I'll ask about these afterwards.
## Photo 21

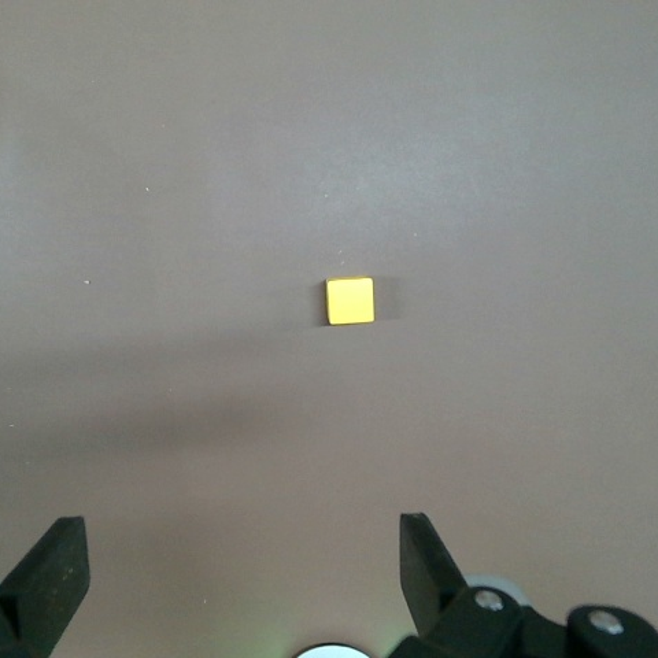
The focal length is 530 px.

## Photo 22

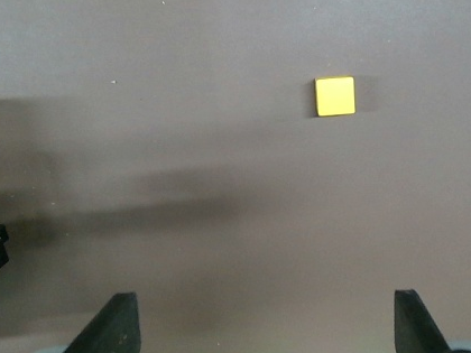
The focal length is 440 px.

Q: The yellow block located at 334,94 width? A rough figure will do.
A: 0.05 meters.
